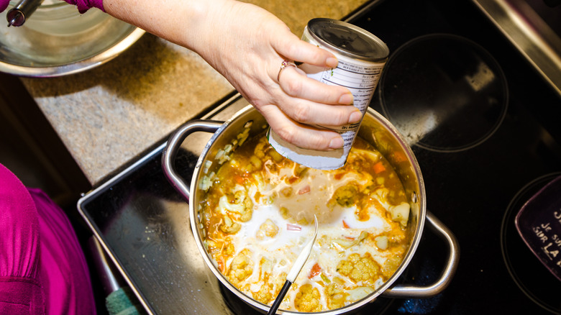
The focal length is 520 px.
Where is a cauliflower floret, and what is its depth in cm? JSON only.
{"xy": [359, 268], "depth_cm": 57.7}
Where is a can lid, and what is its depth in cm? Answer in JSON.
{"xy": [348, 39], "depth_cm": 44.6}
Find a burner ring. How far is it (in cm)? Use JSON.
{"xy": [443, 93], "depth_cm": 64.7}
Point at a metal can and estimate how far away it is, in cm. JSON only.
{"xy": [348, 75], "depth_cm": 42.5}
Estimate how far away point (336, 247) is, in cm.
59.7
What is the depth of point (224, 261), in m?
0.595
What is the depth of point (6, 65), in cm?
59.7
